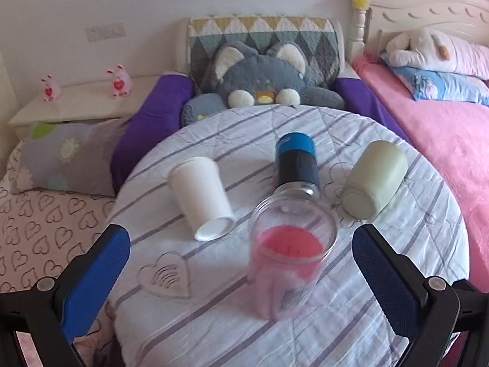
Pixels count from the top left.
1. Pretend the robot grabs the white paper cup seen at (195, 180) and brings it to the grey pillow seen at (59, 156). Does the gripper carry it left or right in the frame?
left
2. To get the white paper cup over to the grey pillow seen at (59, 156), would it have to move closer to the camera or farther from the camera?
farther
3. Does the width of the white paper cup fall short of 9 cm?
yep
